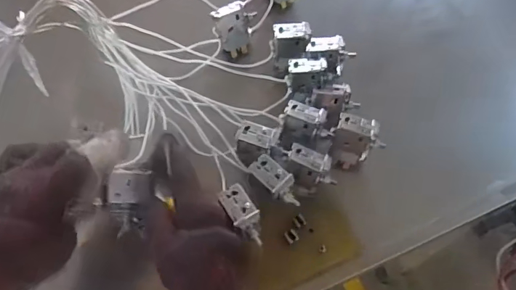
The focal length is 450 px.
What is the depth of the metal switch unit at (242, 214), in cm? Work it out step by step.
Edge pixels: (224, 190), (261, 245)
Actual size ≈ 5.7 cm
Size in pixels = sqrt((261 - 224)^2 + (245 - 190)^2) = 66 px
Distance from the camera = focal length * actual size / size in pixels = 450 * 5.7 / 66 = 38.9 cm
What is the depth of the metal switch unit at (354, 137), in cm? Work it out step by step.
Edge pixels: (346, 112), (346, 170)
Actual size ≈ 5.8 cm
Size in pixels = 170 - 112 = 58 px
Distance from the camera = focal length * actual size / size in pixels = 450 * 5.8 / 58 = 45.0 cm
